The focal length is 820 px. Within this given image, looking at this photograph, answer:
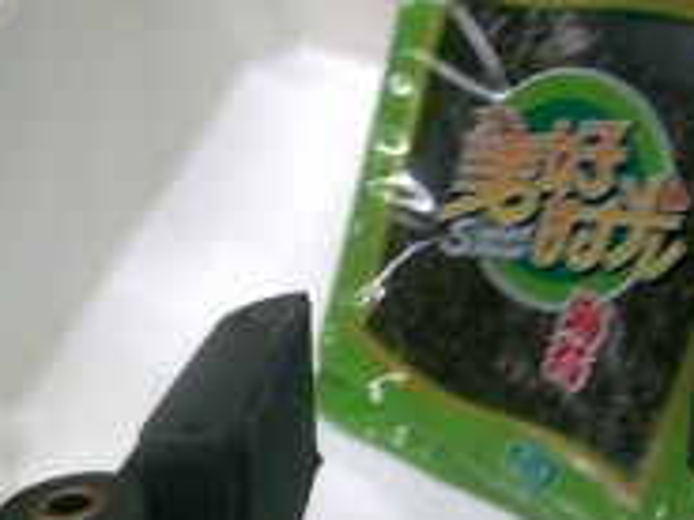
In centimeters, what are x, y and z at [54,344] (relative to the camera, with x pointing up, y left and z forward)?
(-2.7, 9.0, 27.0)

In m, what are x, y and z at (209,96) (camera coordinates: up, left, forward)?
(0.054, 0.045, 0.290)

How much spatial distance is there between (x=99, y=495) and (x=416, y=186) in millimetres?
136

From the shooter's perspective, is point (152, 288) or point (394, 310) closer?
point (394, 310)

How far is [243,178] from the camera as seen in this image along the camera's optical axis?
0.28 m

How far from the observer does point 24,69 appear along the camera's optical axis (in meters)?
0.24

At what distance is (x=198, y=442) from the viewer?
0.07 metres

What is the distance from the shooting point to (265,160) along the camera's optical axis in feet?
0.92

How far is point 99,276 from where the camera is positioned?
0.907 ft

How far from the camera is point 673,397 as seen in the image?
0.16 meters

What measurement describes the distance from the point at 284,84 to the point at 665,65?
16.1 centimetres

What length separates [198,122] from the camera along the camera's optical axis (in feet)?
0.95

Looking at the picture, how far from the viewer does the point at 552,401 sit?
0.575 ft

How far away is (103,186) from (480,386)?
143 mm

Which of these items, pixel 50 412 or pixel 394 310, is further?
pixel 50 412

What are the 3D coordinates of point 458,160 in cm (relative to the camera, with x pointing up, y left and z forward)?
(2.3, -2.6, 19.0)

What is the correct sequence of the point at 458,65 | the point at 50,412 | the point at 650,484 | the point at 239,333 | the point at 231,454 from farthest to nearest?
the point at 50,412
the point at 458,65
the point at 650,484
the point at 239,333
the point at 231,454

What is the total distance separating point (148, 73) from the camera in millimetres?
270

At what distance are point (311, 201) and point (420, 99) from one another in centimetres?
7.8

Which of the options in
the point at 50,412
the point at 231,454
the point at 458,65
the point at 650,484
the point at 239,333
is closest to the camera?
the point at 231,454

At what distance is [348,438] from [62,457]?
9.4 cm

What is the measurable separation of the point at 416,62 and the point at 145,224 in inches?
4.95

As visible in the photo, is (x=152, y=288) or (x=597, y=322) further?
(x=152, y=288)
